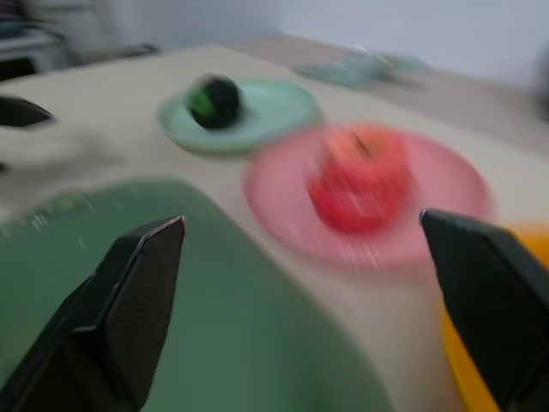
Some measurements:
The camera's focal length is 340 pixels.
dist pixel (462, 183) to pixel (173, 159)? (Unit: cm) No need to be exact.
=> about 28 centimetres
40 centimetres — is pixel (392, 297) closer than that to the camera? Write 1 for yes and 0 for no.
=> 1
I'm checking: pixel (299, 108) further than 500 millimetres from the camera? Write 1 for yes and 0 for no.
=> 0
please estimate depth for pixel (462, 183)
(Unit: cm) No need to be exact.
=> about 28 centimetres
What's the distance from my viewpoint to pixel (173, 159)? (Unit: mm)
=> about 368 millimetres
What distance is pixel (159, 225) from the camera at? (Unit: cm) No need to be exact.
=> about 9 centimetres
